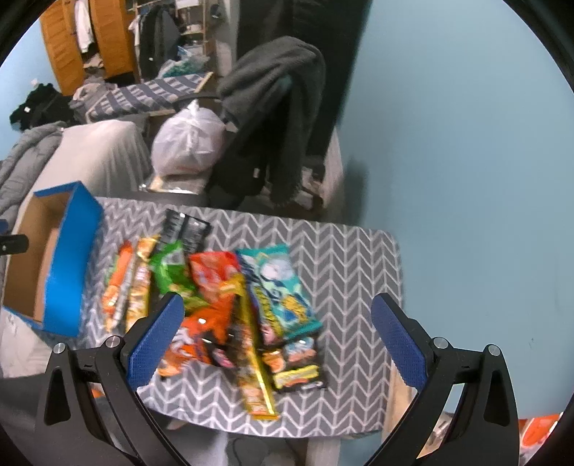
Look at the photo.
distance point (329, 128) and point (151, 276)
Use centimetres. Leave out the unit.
106.4
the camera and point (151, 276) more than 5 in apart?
Yes
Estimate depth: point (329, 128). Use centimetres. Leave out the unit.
106.0
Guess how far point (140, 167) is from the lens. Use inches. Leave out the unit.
45.3
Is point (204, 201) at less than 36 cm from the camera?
No
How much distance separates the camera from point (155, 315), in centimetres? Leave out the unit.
8.0
